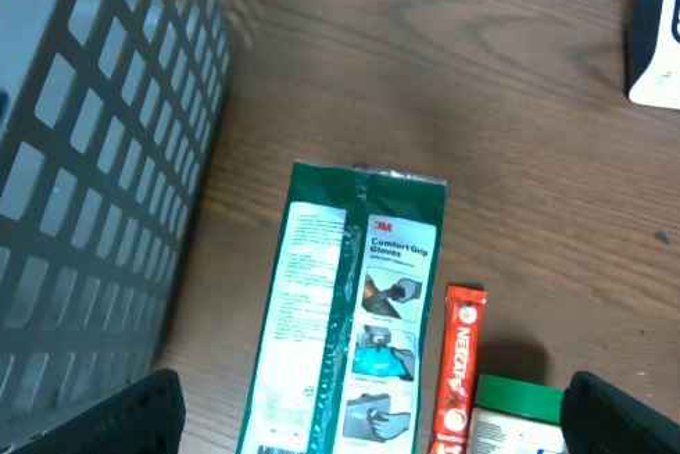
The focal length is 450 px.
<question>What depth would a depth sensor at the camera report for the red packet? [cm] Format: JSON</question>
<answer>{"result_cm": 38.2}</answer>
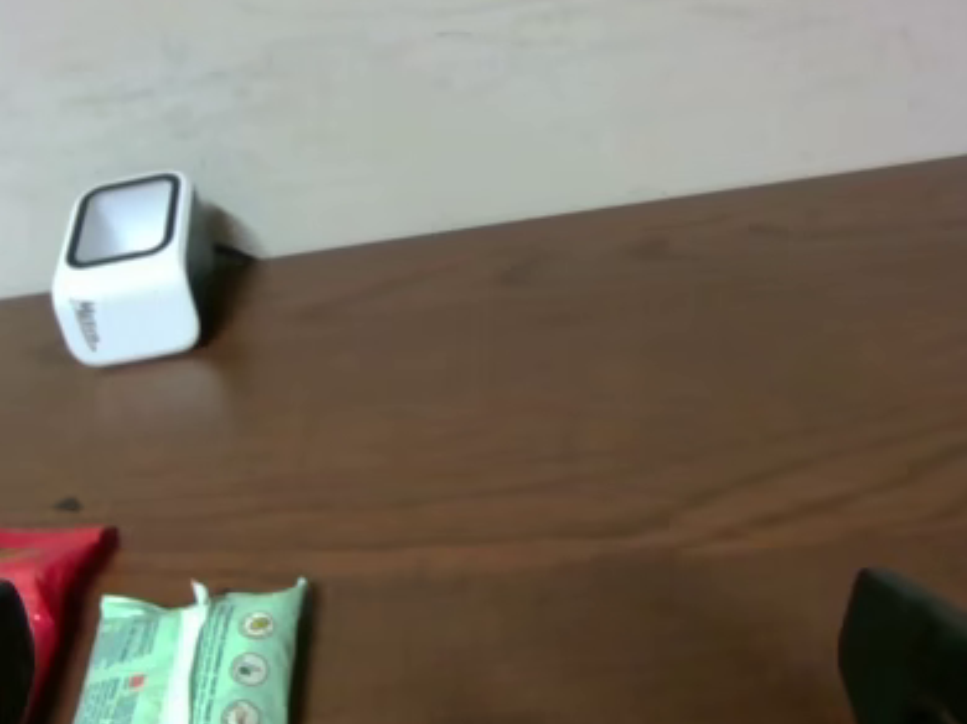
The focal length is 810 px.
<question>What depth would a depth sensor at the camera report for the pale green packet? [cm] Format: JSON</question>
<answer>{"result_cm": 25.3}</answer>
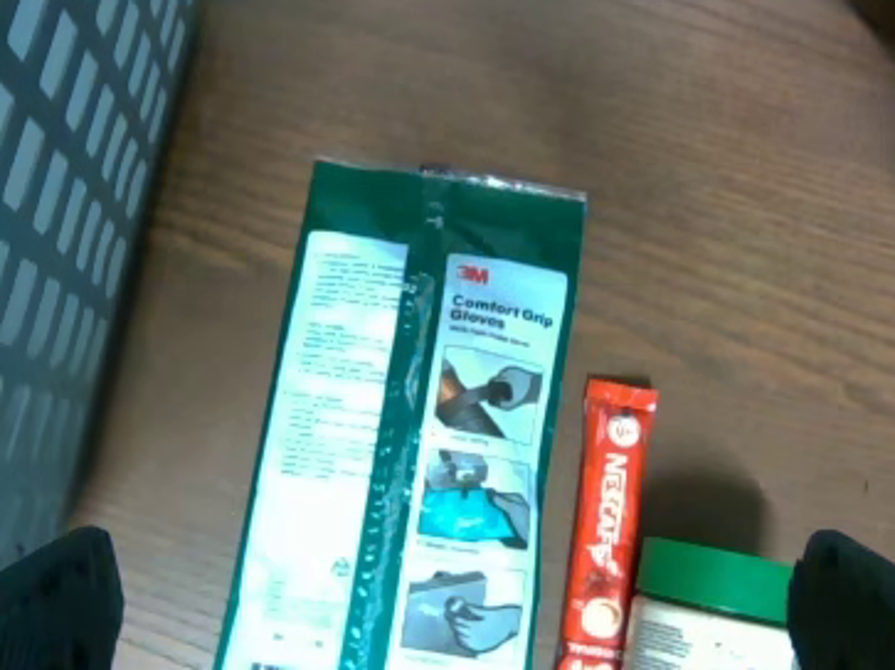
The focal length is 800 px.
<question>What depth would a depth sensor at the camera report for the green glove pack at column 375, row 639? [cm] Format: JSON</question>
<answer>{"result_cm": 34.0}</answer>
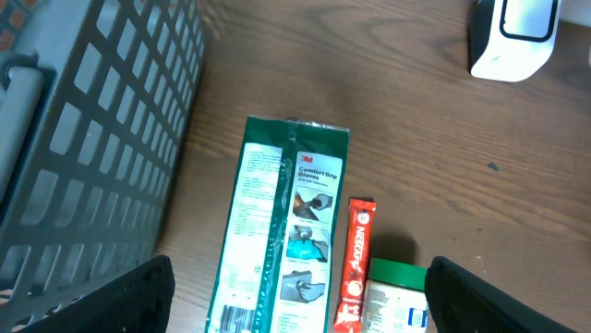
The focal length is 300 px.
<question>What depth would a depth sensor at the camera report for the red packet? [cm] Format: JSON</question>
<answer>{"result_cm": 38.1}</answer>
